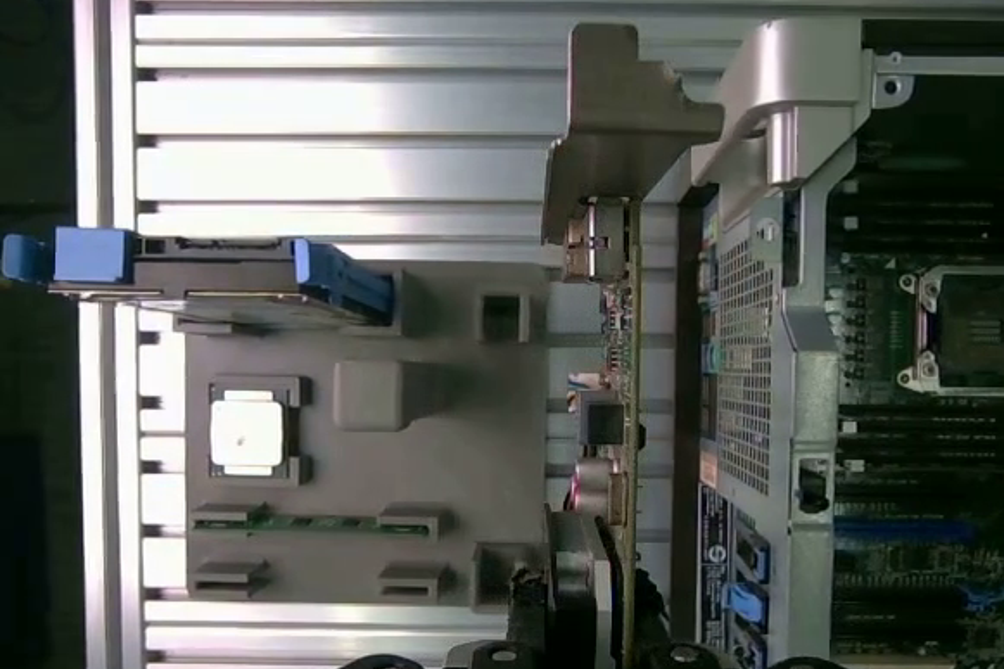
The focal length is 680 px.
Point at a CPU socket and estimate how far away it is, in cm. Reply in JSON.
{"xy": [989, 320], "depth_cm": 39.0}
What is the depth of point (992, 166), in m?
0.375
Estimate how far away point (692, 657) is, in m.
0.109
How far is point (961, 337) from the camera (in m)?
0.390
